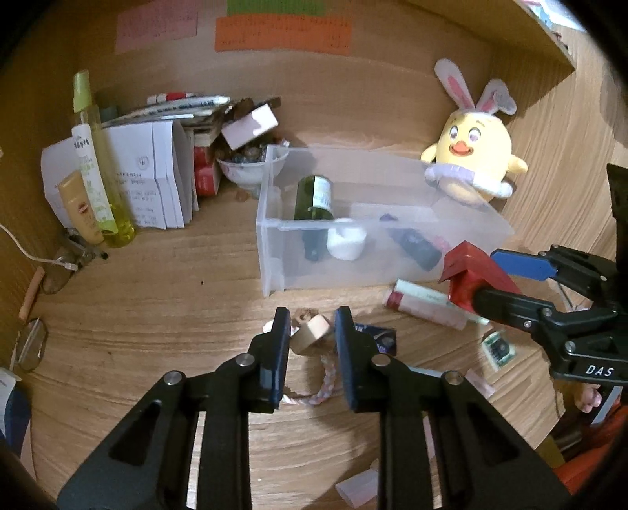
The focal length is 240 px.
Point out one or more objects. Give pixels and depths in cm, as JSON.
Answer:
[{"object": "green bottle", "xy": [314, 196], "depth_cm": 23.7}, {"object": "wooden desk", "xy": [157, 314], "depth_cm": 17.5}, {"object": "white roll", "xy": [345, 243], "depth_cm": 17.6}, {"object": "dark tube", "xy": [416, 247], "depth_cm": 19.0}, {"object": "small wooden block", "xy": [312, 334], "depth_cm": 12.0}]

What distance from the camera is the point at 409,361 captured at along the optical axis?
166 millimetres

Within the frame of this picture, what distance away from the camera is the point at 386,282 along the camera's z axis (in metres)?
0.22

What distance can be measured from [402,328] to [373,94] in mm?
368

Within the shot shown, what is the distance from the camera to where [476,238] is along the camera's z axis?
190 millimetres

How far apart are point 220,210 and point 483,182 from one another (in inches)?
15.20

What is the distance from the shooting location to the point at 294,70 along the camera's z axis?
29.1 cm

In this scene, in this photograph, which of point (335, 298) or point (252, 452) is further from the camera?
point (335, 298)

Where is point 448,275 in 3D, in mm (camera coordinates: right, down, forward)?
(85, 14, 136)

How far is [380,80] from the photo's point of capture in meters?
0.32

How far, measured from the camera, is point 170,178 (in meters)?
0.21

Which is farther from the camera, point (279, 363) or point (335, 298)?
point (335, 298)

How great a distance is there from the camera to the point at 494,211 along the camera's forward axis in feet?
0.71

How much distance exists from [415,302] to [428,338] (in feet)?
0.12

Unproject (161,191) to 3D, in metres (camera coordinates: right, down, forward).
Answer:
(-0.167, -0.069, 0.222)

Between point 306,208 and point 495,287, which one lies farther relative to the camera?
point 306,208

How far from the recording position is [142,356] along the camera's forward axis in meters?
0.14

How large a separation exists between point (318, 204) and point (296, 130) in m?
0.20
